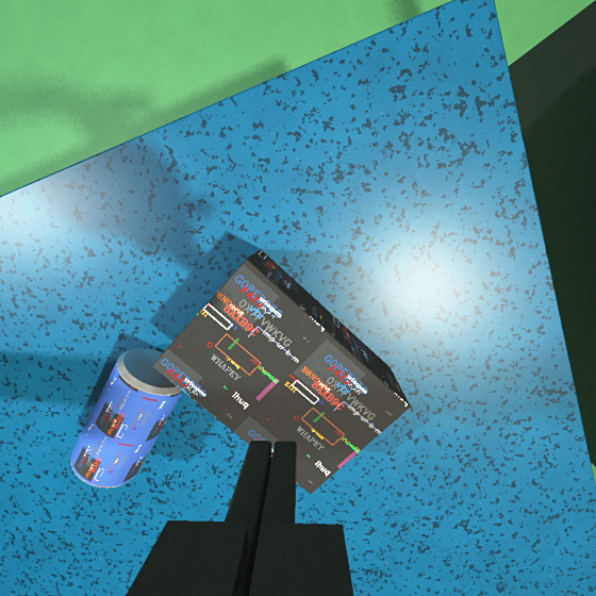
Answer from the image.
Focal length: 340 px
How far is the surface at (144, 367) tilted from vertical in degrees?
0°
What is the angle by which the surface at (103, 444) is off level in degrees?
5°
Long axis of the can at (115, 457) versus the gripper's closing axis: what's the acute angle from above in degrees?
60°
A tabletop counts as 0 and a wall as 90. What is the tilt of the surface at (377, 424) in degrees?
0°
